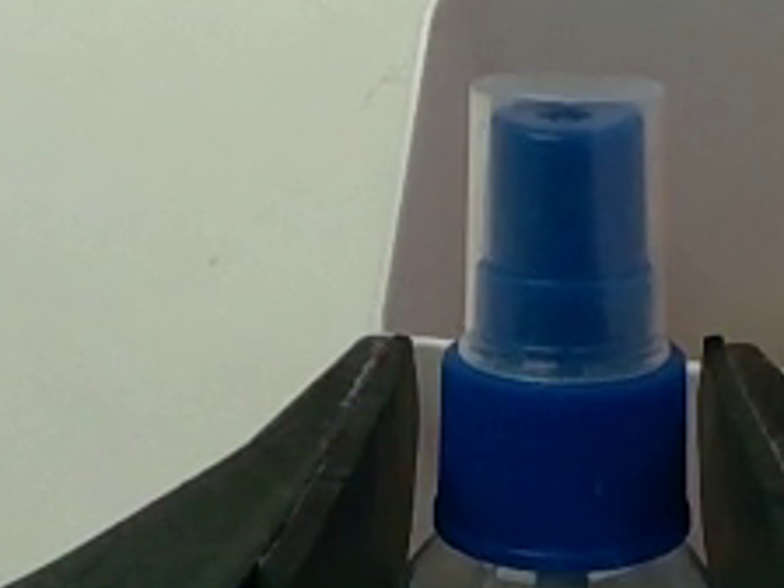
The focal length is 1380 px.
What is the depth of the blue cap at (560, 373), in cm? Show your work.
True span ≈ 4.3 cm
Edges: (560, 82), (560, 568)
Span in the image = 568 − 82 = 486 px
Distance from the camera = focal length × true span / span in the image = 1380 × 4.3 / 486 = 12.2 cm
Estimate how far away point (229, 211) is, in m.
0.34
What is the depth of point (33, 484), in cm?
29.6
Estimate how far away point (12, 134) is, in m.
0.37
